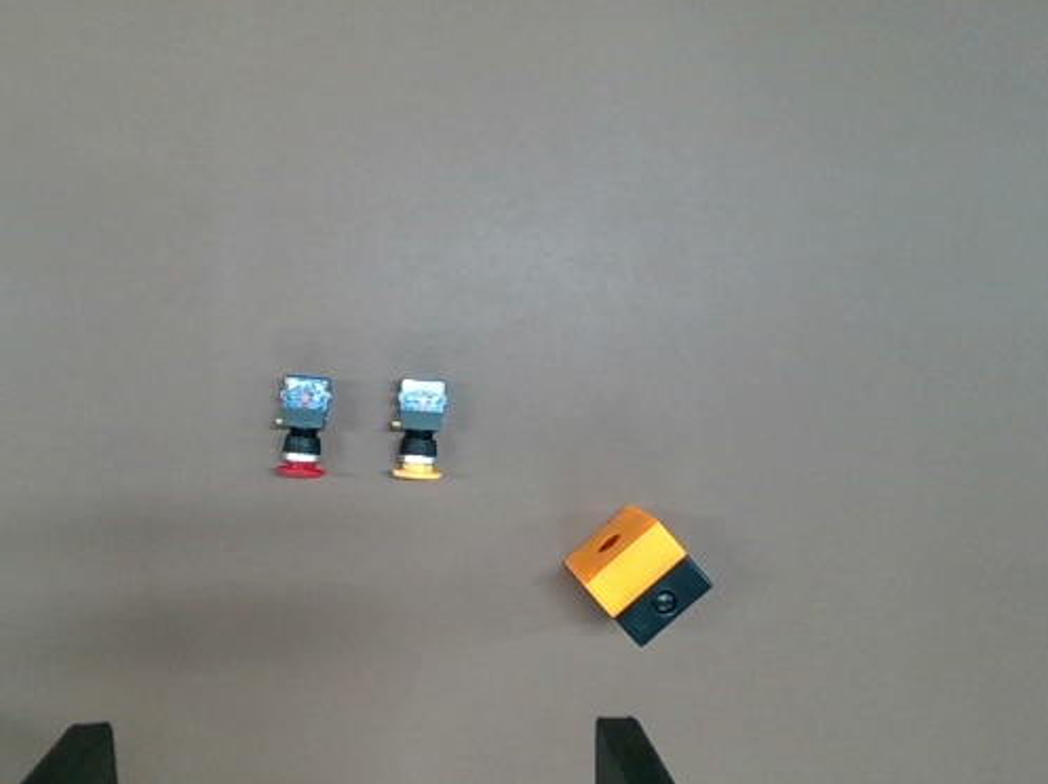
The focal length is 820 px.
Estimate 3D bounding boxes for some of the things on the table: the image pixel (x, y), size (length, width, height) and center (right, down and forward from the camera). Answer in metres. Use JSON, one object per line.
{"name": "yellow and black block", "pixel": [633, 565], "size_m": [0.074, 0.071, 0.077], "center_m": [0.081, 0.134, 0.637]}

